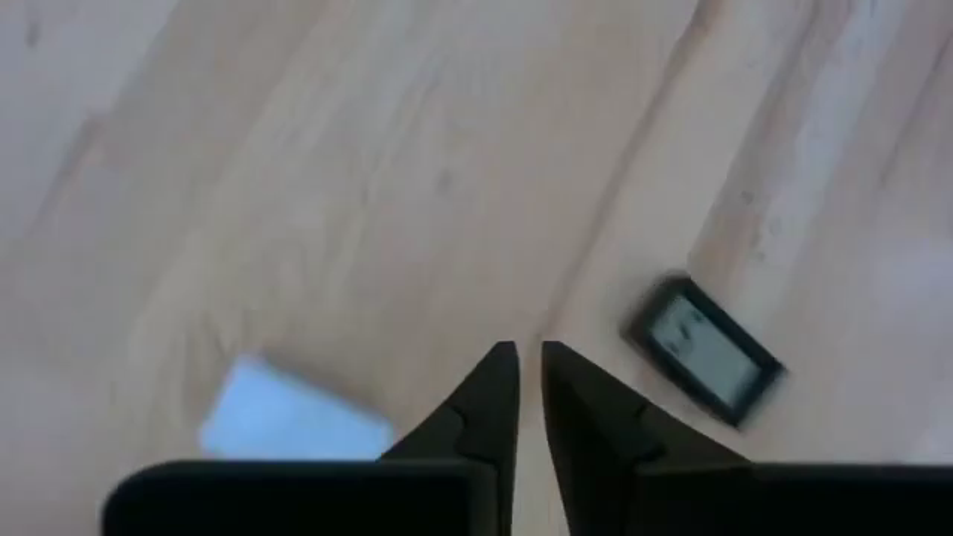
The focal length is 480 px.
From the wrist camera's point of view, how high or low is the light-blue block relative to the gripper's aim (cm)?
5.0 down
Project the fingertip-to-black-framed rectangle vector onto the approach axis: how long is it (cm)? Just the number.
7.8
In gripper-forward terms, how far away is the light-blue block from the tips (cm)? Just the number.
4.4
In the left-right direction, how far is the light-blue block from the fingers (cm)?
7.7 to the left
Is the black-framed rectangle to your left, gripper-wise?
No
